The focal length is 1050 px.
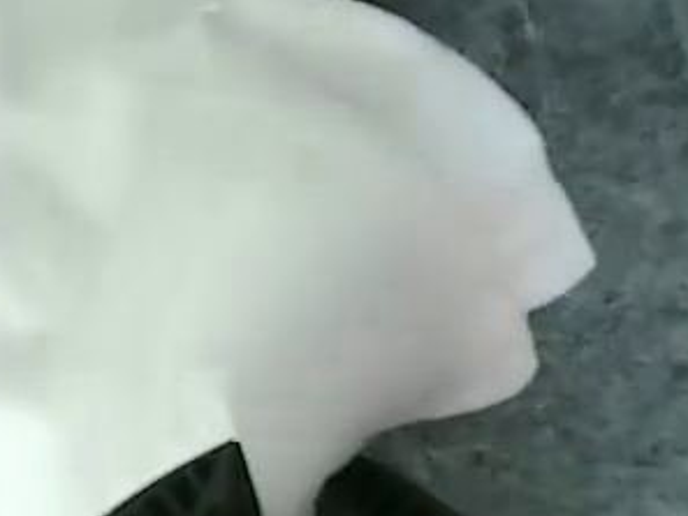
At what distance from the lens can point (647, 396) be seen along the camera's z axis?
0.154m

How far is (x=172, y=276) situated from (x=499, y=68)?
1.97 inches

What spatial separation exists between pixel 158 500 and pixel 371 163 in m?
0.048

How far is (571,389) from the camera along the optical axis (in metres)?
0.154

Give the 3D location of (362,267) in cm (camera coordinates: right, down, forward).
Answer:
(0.2, 0.1, 13.3)

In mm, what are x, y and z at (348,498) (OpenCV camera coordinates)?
(1, 29, 126)

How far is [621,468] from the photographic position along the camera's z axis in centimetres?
15.8

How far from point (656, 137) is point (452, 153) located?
0.029 meters

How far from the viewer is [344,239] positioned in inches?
5.20

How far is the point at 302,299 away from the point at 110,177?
29 millimetres

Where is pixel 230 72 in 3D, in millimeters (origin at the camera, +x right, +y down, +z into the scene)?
(-14, -23, 130)

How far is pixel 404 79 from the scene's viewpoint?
128 millimetres

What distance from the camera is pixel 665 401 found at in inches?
6.05

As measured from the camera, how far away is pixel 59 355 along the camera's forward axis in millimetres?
140

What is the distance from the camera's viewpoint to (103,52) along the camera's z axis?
13.1 cm

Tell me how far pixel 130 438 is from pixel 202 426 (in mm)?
10

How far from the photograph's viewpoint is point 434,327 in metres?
0.138

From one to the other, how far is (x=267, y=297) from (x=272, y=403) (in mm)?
14
